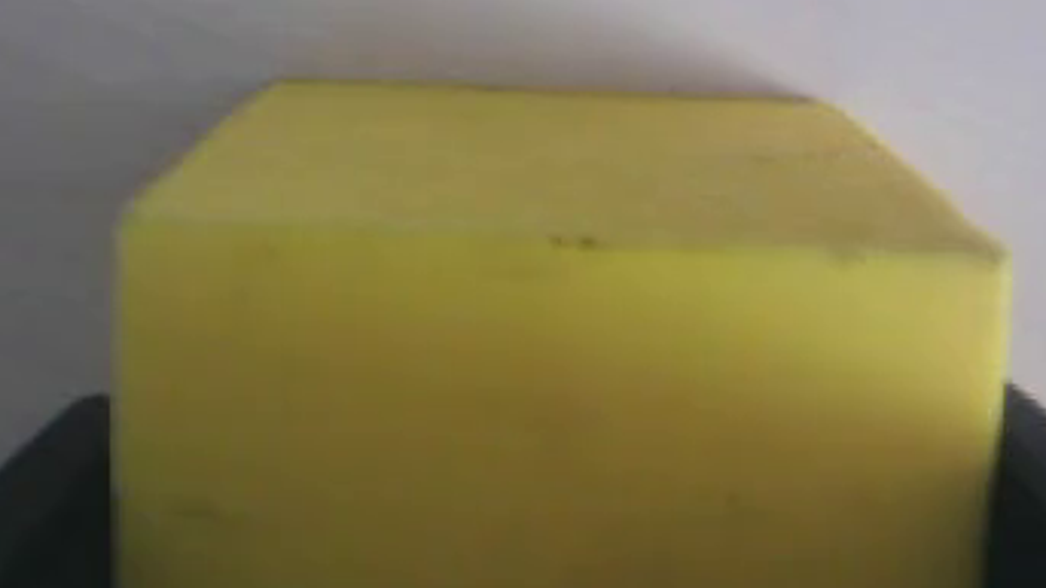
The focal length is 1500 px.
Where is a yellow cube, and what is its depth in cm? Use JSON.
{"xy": [562, 421], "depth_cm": 9.7}
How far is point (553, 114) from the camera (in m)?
0.15
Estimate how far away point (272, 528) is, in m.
0.09
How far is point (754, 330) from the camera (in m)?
0.10
